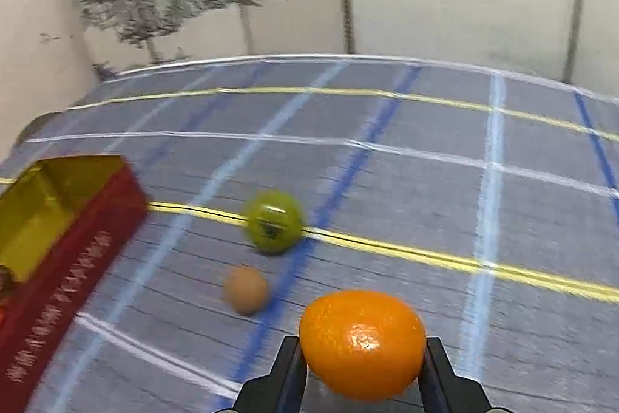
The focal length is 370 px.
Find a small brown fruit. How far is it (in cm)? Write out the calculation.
Location: (245, 289)
Endpoints: (230, 272), (263, 309)
Apparent size = √((263 - 230)² + (309 - 272)²) = 50 px
Real size ≈ 2.6 cm
Distance from the camera = focal length · real size / apparent size = 370 · 2.6 / 50 = 19.2 cm
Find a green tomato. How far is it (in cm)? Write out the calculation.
Location: (273, 220)
Endpoints: (266, 191), (283, 254)
Apparent size = √((283 - 266)² + (254 - 191)²) = 65 px
Real size ≈ 3.8 cm
Distance from the camera = focal length · real size / apparent size = 370 · 3.8 / 65 = 21.6 cm
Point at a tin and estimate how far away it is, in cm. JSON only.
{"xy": [42, 283], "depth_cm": 16.4}
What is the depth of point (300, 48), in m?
0.91
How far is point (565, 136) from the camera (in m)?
0.30
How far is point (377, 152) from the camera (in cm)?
29.1
